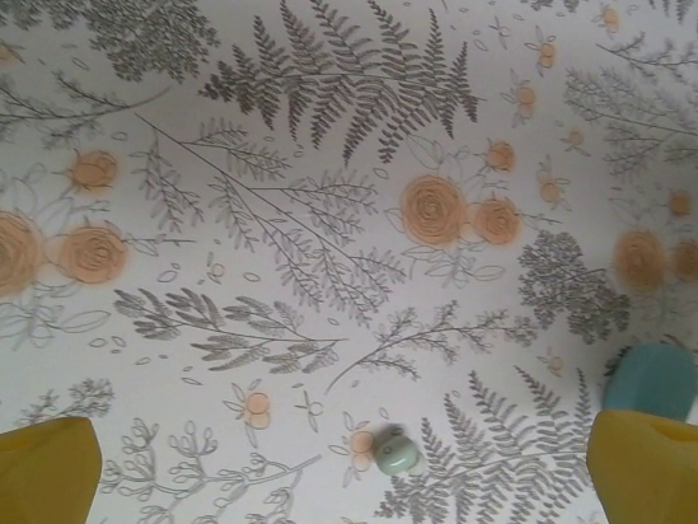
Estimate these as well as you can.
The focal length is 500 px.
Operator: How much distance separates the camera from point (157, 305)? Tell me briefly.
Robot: Close to 0.231m.
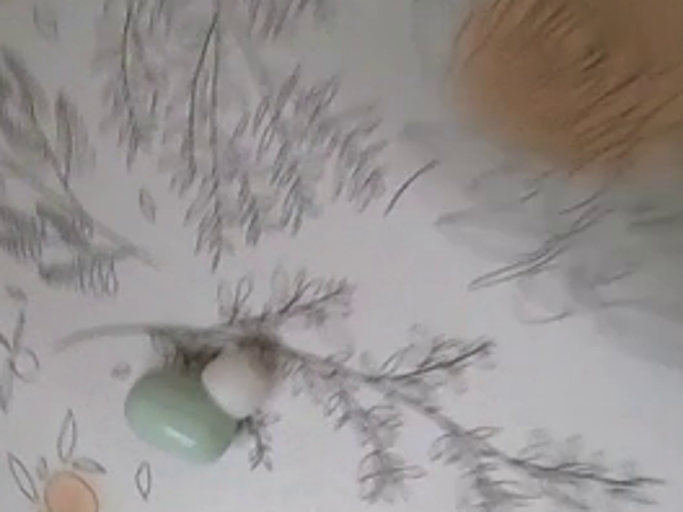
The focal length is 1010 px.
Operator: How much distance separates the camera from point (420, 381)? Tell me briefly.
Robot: Close to 0.182m.
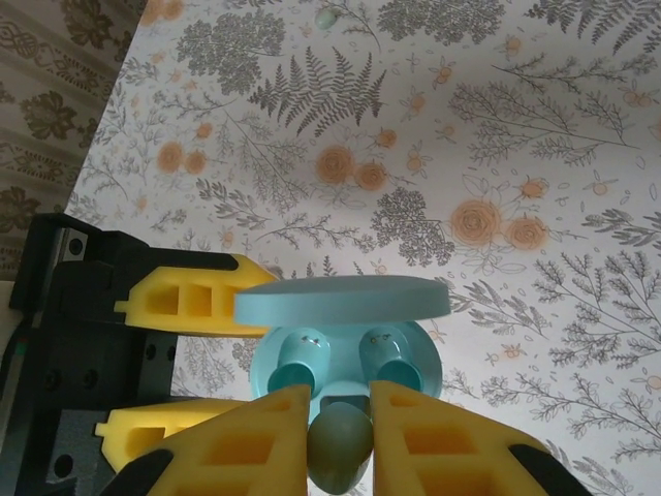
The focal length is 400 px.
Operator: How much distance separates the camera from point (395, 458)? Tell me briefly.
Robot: Close to 0.060m.
